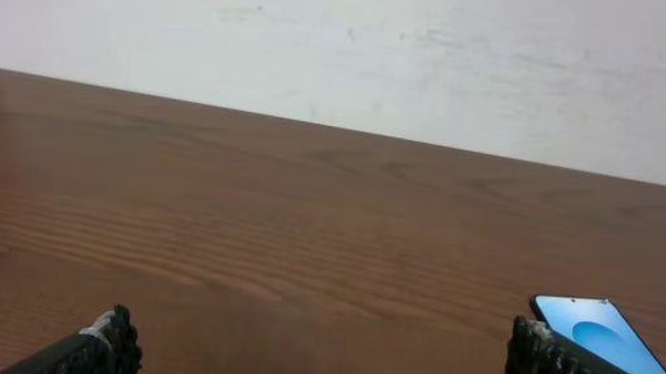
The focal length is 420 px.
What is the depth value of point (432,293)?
Approx. 35 centimeters
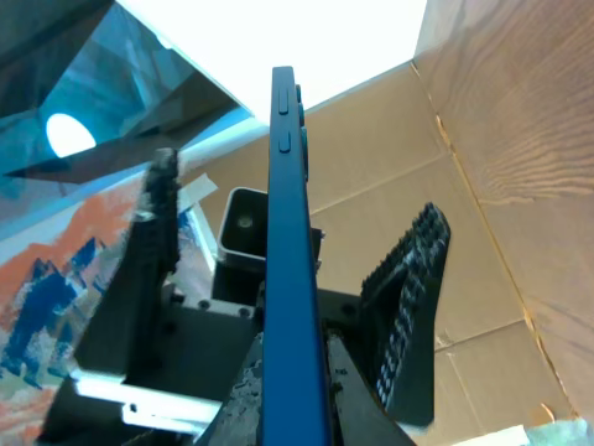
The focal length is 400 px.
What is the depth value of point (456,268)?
Approx. 88 centimeters
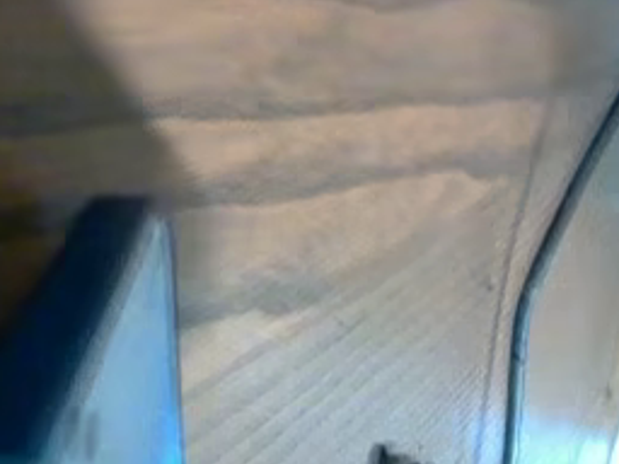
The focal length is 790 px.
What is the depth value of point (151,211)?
Approx. 10 centimeters
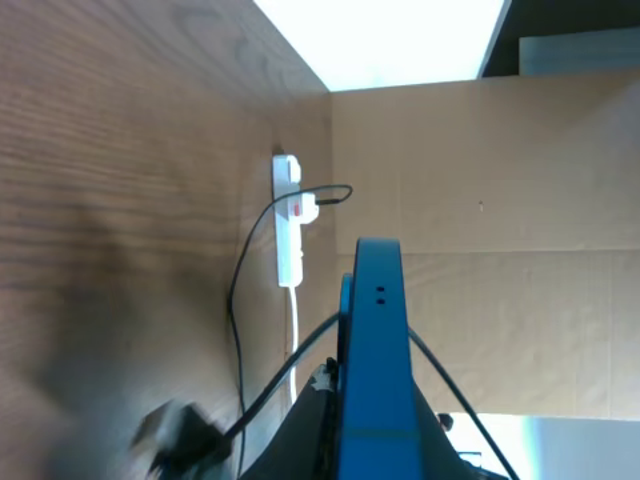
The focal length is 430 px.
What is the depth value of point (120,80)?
Approx. 35 centimeters
